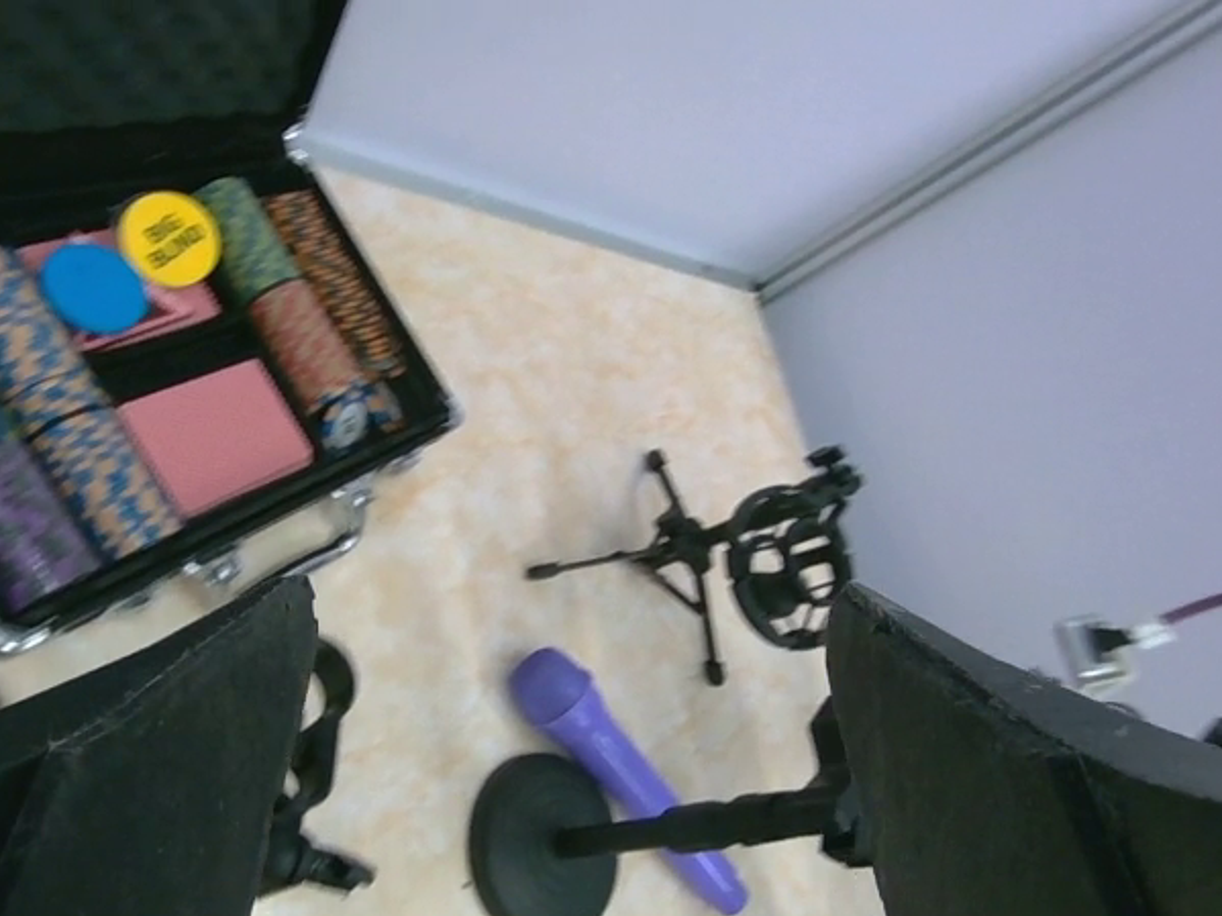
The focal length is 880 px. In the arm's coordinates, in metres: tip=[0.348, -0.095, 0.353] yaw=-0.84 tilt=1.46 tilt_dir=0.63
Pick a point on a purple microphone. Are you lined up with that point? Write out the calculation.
Purple microphone: at (555, 694)
Going straight down, the gripper lands at: (50, 856)
Gap right in the picture ≈ 0.245 m
Gap up in the picture ≈ 0.115 m
Picture right, in the arm's axes = (cos(yaw), sin(yaw)) = (cos(-0.84), sin(-0.84)) = (0.667, -0.745)
Picture up, in the arm's axes = (-sin(yaw), cos(yaw)) = (0.745, 0.667)
Move = gap right × picture right + gap up × picture up = 0.245 × (0.667, -0.745) + 0.115 × (0.745, 0.667) = (0.249, -0.106) m
New position = tip + move = (0.348, -0.095) + (0.249, -0.106) = (0.597, -0.201) m
Length of the move = √(0.249² + (-0.106)²) = 0.271 m
Lined up (within 0.02 m)? 0.271 ≥ 0.02, so no
